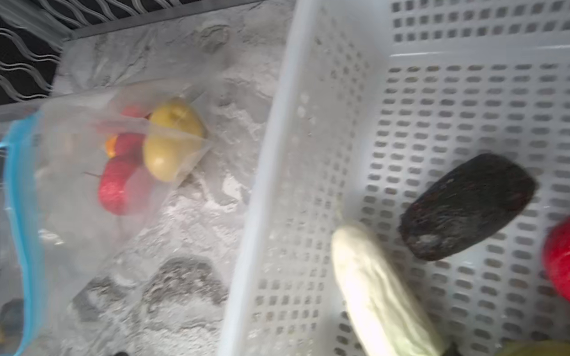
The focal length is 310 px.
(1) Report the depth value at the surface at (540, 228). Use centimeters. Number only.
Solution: 21.1
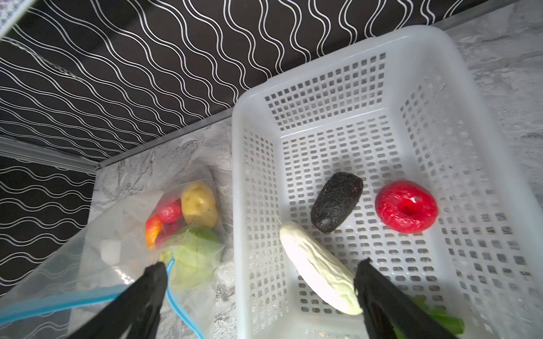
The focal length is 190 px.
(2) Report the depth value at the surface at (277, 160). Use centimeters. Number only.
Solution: 34.4
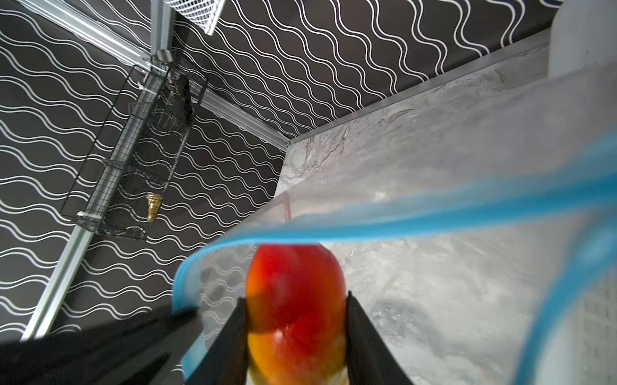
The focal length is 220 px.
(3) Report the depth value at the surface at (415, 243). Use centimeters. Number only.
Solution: 28.6
